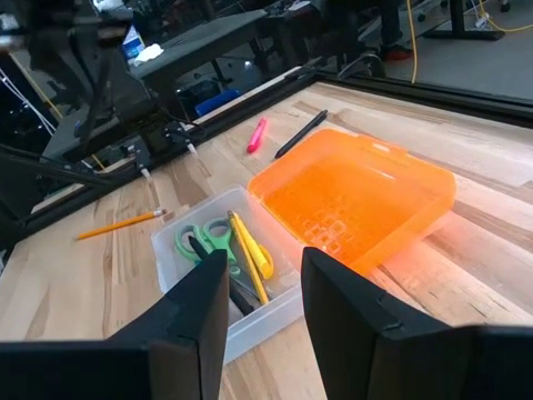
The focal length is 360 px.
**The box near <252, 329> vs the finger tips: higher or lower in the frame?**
Lower

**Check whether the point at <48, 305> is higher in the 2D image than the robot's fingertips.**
No

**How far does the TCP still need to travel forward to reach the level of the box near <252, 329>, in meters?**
About 0.130 m

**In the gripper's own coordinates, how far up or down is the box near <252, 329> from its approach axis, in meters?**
0.136 m down

